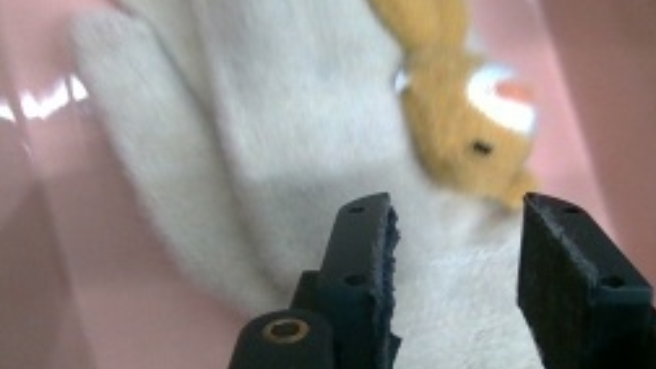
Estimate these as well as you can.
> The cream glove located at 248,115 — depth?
13.0 centimeters
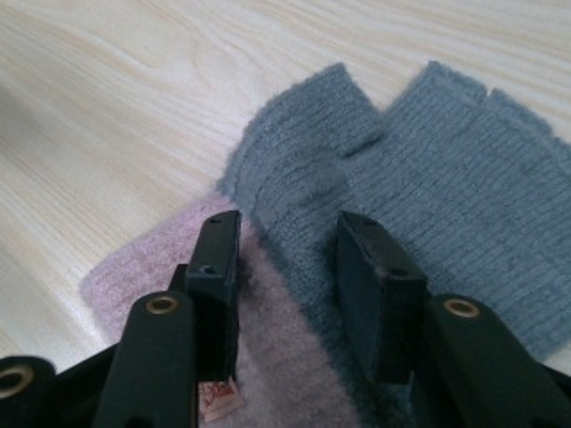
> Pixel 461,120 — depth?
13.1 centimeters
